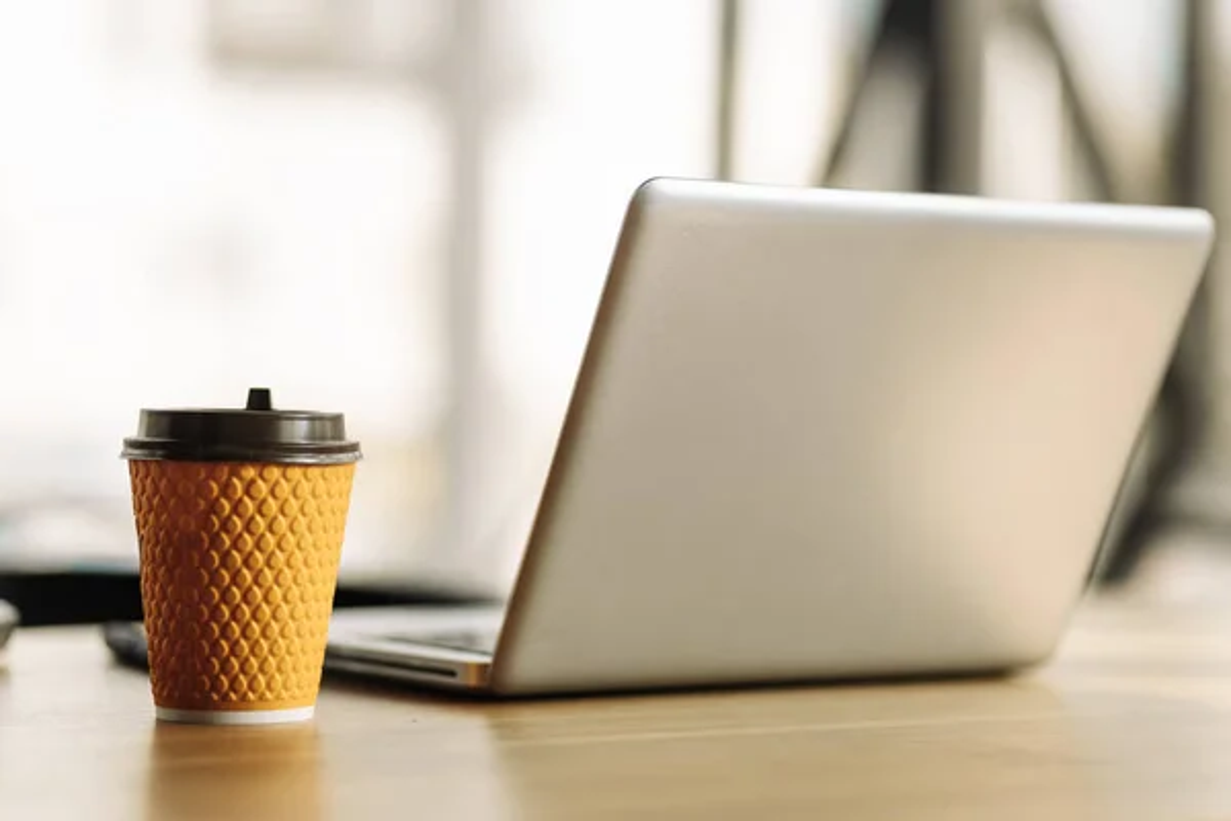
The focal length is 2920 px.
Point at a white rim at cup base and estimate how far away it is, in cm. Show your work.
Pixel: (234, 717)
Endpoints: (154, 715), (314, 713)
Size in the image = sqrt((314 - 154)**2 + (715 - 713)**2) = 160 px
Physical size ~ 5.8 cm
Depth = focal length * physical size / size in the image = 2920 * 5.8 / 160 = 105.8 cm
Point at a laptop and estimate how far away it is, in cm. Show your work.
Pixel: (825, 444)
Endpoints: (327, 666), (1207, 253)
Size in the image = sqrt((1207 - 327)**2 + (666 - 253)**2) = 972 px
Physical size ~ 37.9 cm
Depth = focal length * physical size / size in the image = 2920 * 37.9 / 972 = 113.9 cm
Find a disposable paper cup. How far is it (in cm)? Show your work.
Pixel: (239, 555)
Endpoints: (230, 723), (255, 391)
Size in the image = sqrt((255 - 230)**2 + (723 - 391)**2) = 333 px
Physical size ~ 11.9 cm
Depth = focal length * physical size / size in the image = 2920 * 11.9 / 333 = 104.3 cm
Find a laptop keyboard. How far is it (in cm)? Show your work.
Pixel: (450, 639)
Endpoints: (382, 635), (495, 643)
Size in the image = sqrt((495 - 382)**2 + (643 - 635)**2) = 113 px
Physical size ~ 4.8 cm
Depth = focal length * physical size / size in the image = 2920 * 4.8 / 113 = 124.0 cm
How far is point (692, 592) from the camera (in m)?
1.128
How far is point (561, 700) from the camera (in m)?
1.122
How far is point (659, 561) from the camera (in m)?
1.112
